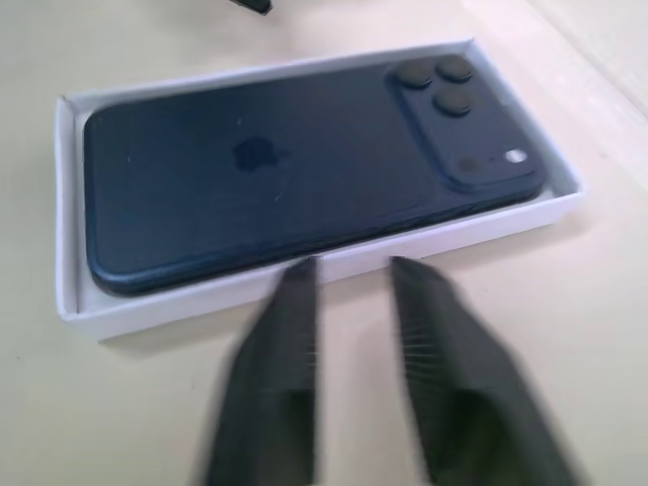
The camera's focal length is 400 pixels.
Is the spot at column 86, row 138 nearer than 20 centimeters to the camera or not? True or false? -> True
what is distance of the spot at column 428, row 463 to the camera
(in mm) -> 68 millimeters
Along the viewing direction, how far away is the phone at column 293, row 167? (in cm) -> 12.7 centimeters
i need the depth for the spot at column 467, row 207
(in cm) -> 13.1 centimeters
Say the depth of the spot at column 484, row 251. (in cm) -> 14.7 centimeters
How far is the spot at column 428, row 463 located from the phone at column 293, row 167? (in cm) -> 9.0 centimeters
